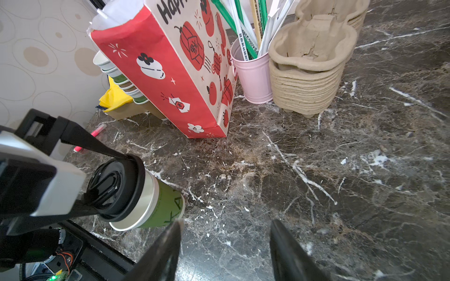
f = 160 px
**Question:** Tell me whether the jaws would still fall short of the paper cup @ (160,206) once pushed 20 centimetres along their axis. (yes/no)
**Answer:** No.

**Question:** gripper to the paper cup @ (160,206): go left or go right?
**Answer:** left

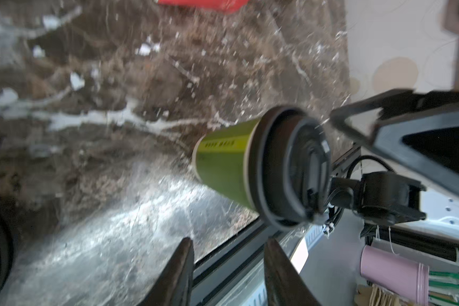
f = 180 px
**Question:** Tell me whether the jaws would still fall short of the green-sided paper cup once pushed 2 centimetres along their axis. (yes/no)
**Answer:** Yes.

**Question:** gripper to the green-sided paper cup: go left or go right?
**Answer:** right

